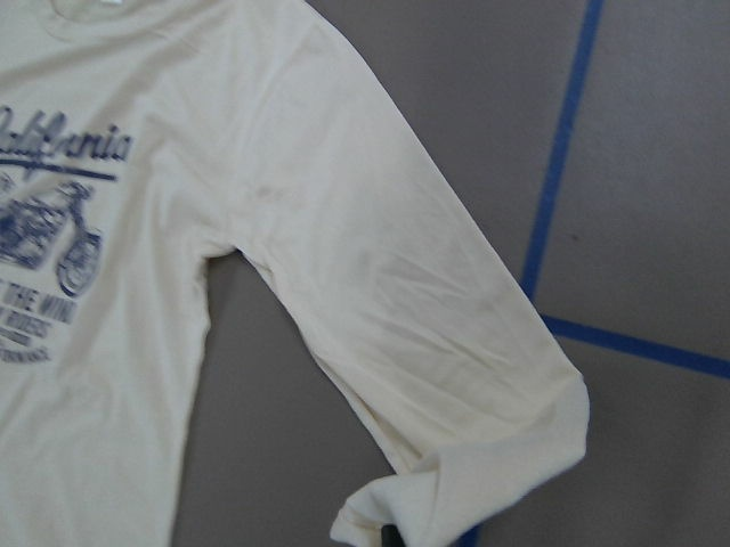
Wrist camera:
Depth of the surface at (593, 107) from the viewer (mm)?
approx. 341 millimetres

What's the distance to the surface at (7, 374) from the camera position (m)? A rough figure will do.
approx. 0.41 metres

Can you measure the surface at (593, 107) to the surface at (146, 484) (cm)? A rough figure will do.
approx. 39 centimetres

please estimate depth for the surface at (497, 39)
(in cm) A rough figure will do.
approx. 36 centimetres

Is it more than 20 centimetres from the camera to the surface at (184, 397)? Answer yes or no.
yes

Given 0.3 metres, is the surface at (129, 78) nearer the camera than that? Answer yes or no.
no

